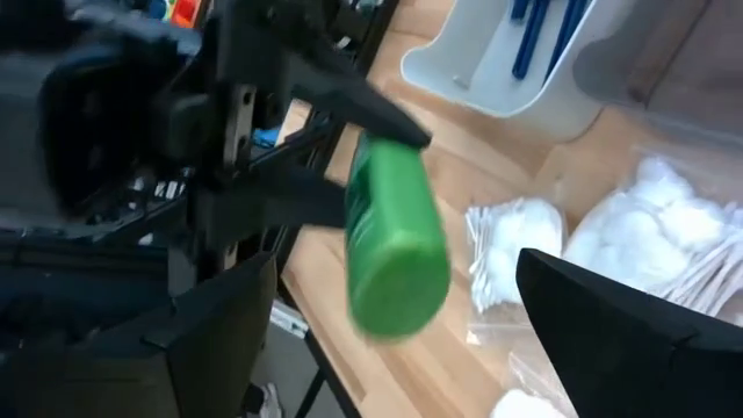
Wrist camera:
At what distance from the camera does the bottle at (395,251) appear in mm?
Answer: 87 mm
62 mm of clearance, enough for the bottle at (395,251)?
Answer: yes
